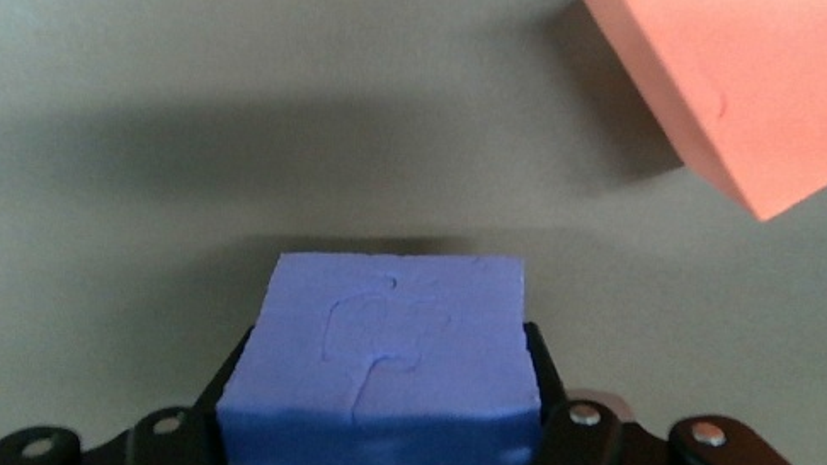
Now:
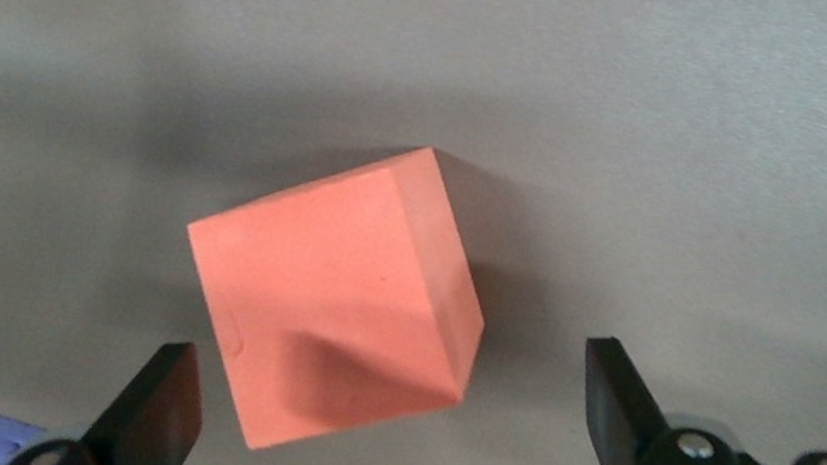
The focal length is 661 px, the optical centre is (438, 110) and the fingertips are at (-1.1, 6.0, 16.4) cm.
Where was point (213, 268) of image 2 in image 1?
[665, 22]
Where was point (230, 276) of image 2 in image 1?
[690, 24]
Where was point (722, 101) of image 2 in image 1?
out of view
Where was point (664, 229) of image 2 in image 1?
out of view
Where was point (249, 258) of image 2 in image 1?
out of view
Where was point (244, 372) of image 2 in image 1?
[734, 132]
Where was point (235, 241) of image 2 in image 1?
out of view
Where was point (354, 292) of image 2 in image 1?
out of view
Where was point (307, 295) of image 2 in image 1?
[793, 12]
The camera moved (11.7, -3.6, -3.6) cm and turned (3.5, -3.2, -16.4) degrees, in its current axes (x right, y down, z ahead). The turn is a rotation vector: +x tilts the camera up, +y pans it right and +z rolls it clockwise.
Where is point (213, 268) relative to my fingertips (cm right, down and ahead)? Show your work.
In image 1: (665, 22)
Lens distortion: small
Corrected for the turn = (665, 22) rotated by (-3.5, 3.2, 16.4) degrees = (716, 135)
Shift in x = 716 - 213 = 503 px
Pixels from centre = 716 - 438 = 278 px
Depth = (focal length × move right - pixels from centre × move ahead) / shift = (661 × 11.7 - 278 × (-3.6)) / 503 = (7733.7 - (-1000.8)) / 503 = 8734.5 / 503 = 17.4 cm
Right of the camera = (x - centre x) × depth / focal length = (213 - 438) × 17.4 / 661 = -5.9 cm
Down from the camera = (y - centre y) × depth / focal length = (268 - 110) × 17.4 / 661 = 4.2 cm
Offset = (right, down, depth) - fingertips = (-5.9, 4.2, 17.4) - (-1.1, 6.0, 16.4) = (-4.8, -1.8, 1.0) cm
Would the fingertips close on that exact spot? maybe
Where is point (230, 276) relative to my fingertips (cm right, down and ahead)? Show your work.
In image 1: (690, 24)
Lens distortion: small
Corrected for the turn = (690, 24) rotated by (-3.5, 3.2, 16.4) degrees = (741, 144)
Shift in x = 741 - 230 = 511 px
Pixels from centre = 741 - 438 = 303 px
Depth = (focal length × move right - pixels from centre × move ahead) / shift = (661 × 11.7 - 303 × (-3.6)) / 511 = (7733.7 - (-1090.8)) / 511 = 8824.5 / 511 = 17.3 cm
Right of the camera = (x - centre x) × depth / focal length = (230 - 438) × 17.3 / 661 = -5.4 cm
Down from the camera = (y - centre y) × depth / focal length = (276 - 110) × 17.3 / 661 = 4.3 cm
Offset = (right, down, depth) - fingertips = (-5.4, 4.3, 17.3) - (-1.1, 6.0, 16.4) = (-4.3, -1.7, 0.9) cm
Would the fingertips close on that exact spot? maybe
